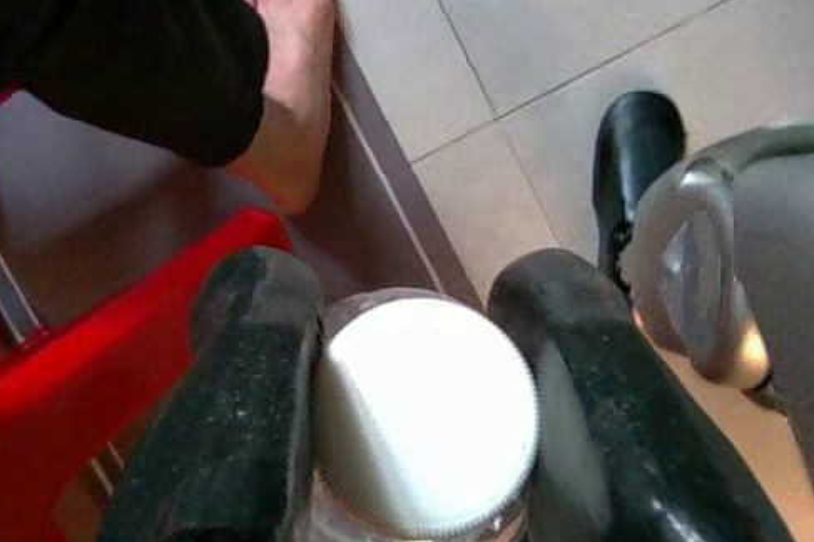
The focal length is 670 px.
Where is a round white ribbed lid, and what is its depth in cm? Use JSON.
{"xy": [423, 422], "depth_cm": 7.4}
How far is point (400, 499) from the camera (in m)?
0.07
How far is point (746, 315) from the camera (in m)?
0.25
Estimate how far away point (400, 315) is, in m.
0.08
